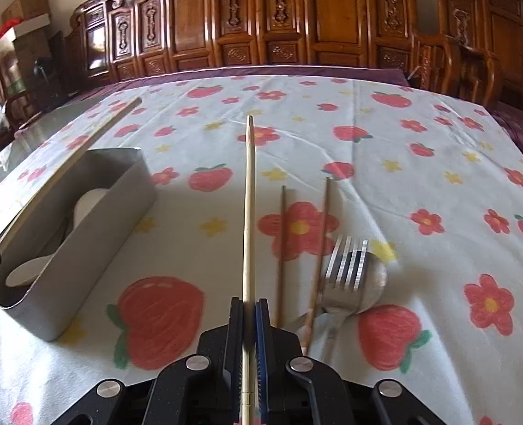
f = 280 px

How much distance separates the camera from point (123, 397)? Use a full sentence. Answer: The camera sees point (123, 397) at a depth of 2.3 inches.
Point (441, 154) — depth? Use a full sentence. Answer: Judging by eye, point (441, 154) is 12.7 inches from the camera.
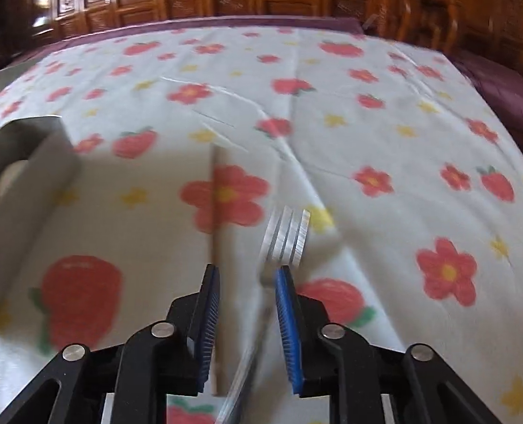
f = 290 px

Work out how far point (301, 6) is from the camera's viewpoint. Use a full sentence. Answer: Seen from the camera, point (301, 6) lies at a depth of 37.9 inches.
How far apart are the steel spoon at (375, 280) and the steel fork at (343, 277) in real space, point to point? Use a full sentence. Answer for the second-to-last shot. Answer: distance from the steel spoon at (375, 280) to the steel fork at (343, 277) is roughly 0.9 inches
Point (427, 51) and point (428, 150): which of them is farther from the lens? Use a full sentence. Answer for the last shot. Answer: Out of point (427, 51) and point (428, 150), the one further from the camera is point (427, 51).
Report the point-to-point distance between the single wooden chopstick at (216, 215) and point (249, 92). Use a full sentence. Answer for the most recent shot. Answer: distance from the single wooden chopstick at (216, 215) to point (249, 92) is roughly 7.4 inches
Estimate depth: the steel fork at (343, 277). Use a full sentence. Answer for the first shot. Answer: Looking through the camera, the steel fork at (343, 277) is about 7.5 inches away.
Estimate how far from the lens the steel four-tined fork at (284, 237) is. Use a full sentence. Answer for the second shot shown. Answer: The distance between the lens and the steel four-tined fork at (284, 237) is 8.0 inches.
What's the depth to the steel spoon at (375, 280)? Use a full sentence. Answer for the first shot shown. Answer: Looking through the camera, the steel spoon at (375, 280) is about 7.3 inches away.
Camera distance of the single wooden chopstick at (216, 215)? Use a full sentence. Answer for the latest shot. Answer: The depth at the single wooden chopstick at (216, 215) is 8.5 inches.
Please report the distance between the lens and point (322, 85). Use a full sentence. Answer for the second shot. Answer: The distance between the lens and point (322, 85) is 13.6 inches.
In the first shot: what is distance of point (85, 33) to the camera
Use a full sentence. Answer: The image puts point (85, 33) at a depth of 52.2 inches.
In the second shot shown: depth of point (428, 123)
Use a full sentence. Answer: Along the camera's viewing axis, point (428, 123) is 11.7 inches out.
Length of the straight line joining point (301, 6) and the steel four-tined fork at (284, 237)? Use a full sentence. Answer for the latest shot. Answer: From point (301, 6) to the steel four-tined fork at (284, 237) it is 45.1 inches.
